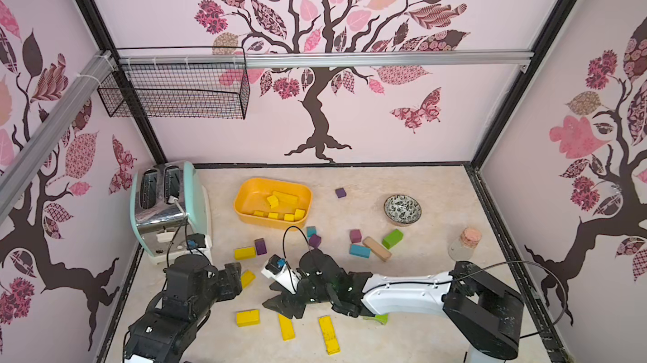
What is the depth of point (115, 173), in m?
0.968
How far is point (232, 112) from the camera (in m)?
0.887
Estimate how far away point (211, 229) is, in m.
1.045
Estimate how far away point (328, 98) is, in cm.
107.6
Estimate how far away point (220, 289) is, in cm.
65.6
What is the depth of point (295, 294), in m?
0.733
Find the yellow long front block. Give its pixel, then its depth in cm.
(326, 322), 85.9 cm
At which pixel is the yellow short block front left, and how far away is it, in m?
(248, 318), 0.855 m
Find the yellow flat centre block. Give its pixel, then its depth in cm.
(285, 200), 111.6 cm
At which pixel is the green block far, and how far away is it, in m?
(395, 238), 1.026 m
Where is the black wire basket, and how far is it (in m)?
(174, 92), 1.236 m
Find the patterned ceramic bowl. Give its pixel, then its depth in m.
(400, 209), 1.089 m
